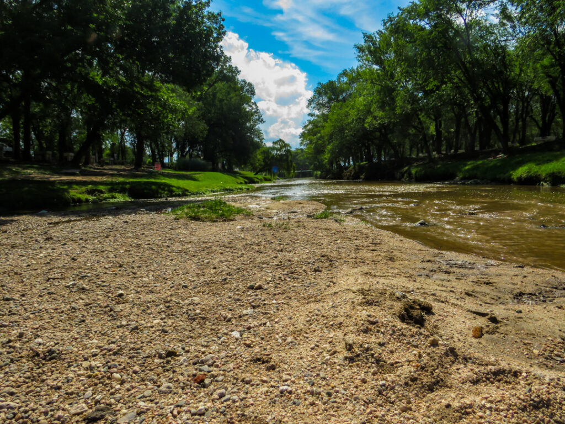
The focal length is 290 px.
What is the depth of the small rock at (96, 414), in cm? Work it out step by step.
Opposite edges: (86, 423), (107, 405)
Real size: about 19.0 cm
Apparent size = sqrt((107 - 86)^2 + (423 - 405)^2) = 28 px
Distance from the camera = focal length * real size / apparent size = 290 * 19.0 / 28 = 196.8 cm
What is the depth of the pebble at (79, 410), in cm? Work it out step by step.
Opposite edges: (69, 412), (87, 406)
Real size: about 13.2 cm
Apparent size = sqrt((87 - 69)^2 + (412 - 406)^2) = 19 px
Distance from the camera = focal length * real size / apparent size = 290 * 13.2 / 19 = 201.5 cm
